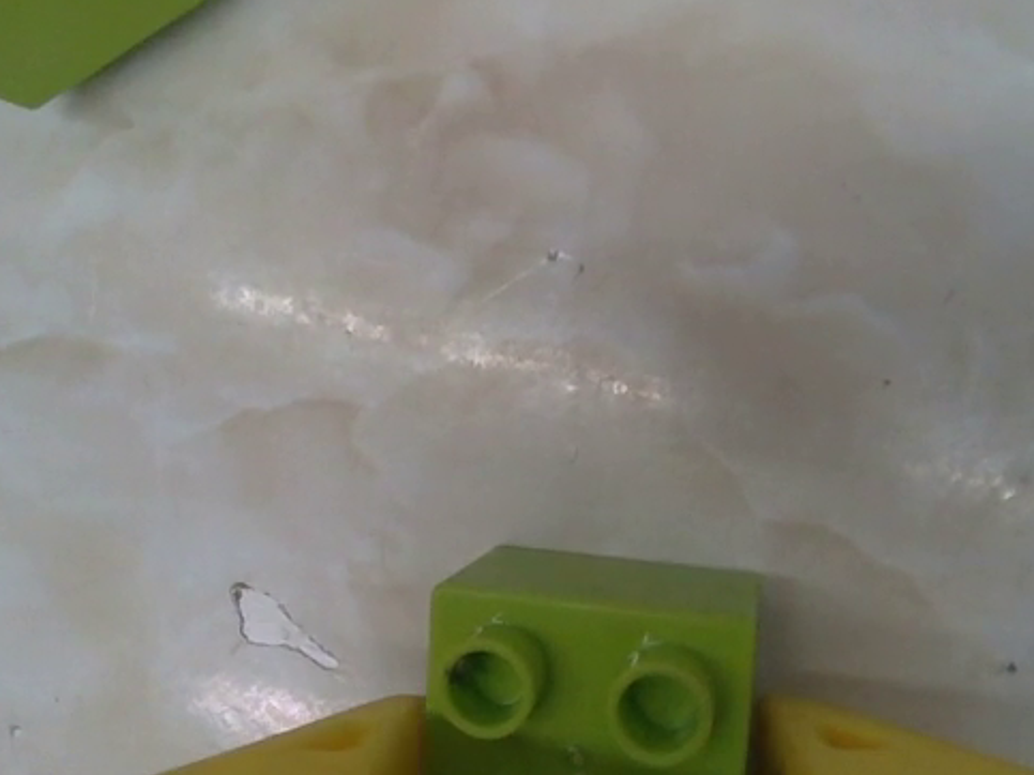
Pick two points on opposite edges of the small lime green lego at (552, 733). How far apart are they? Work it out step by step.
Actual size ≈ 3.1 cm
Edges: (426, 725), (746, 747)
Apparent size = √((746 - 426)² + (747 - 725)²) = 321 px
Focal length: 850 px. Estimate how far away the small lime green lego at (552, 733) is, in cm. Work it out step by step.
Distance from the camera = focal length × actual size / apparent size = 850 × 3.1 / 321 = 8.2 cm
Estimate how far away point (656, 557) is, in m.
0.097
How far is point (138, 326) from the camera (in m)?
0.110
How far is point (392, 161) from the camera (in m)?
0.102
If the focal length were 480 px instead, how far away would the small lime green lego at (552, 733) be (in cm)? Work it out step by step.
Distance from the camera = focal length × actual size / apparent size = 480 × 3.1 / 321 = 4.6 cm
